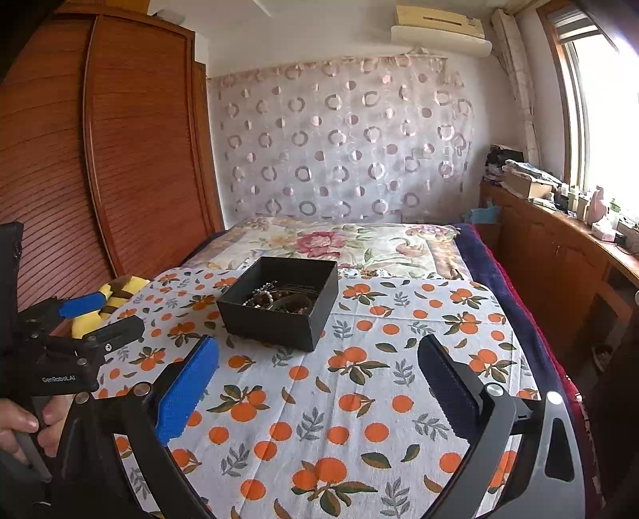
Estimate depth: the spot at pixel x=221, y=454.
16.4cm

From the camera, how far is the spot at pixel x=240, y=303?
33.7cm

Is the spot at pixel x=127, y=137 less than 40cm out from the lens?
no

What is the distance between the camera and the spot at pixel x=224, y=118?
189.5cm

Find the distance between the spot at pixel x=224, y=118 and the spot at pixel x=240, y=303.
228.9cm

Could you estimate how far the spot at pixel x=431, y=155 is from the camera?
174.9cm

